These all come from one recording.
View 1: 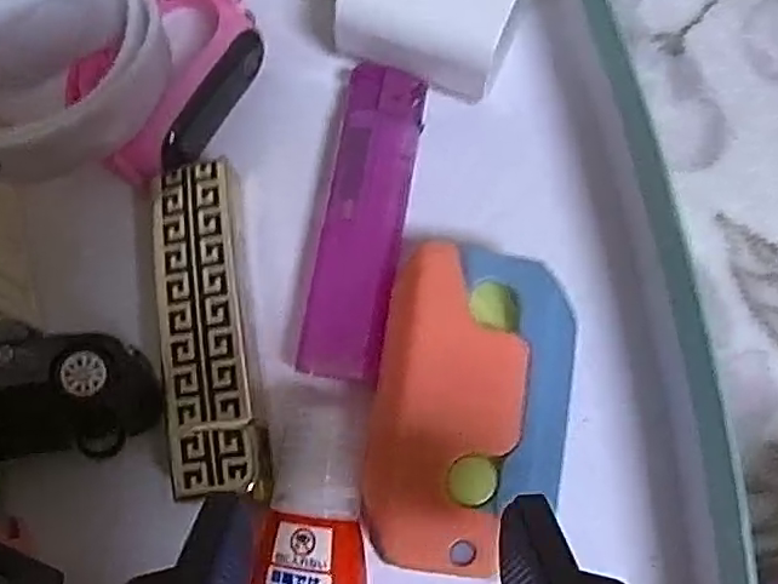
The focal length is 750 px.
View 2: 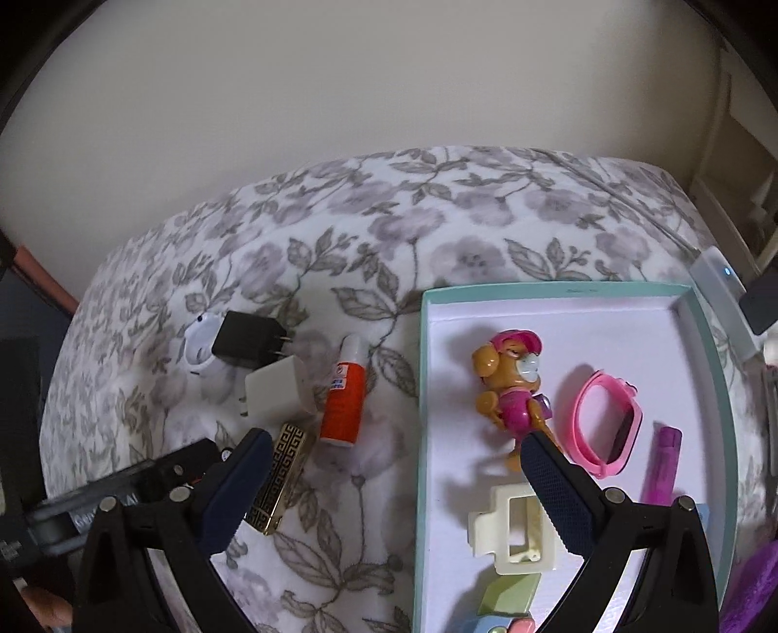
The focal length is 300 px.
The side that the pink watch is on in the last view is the right.
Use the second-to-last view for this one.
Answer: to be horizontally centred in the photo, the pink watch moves right.
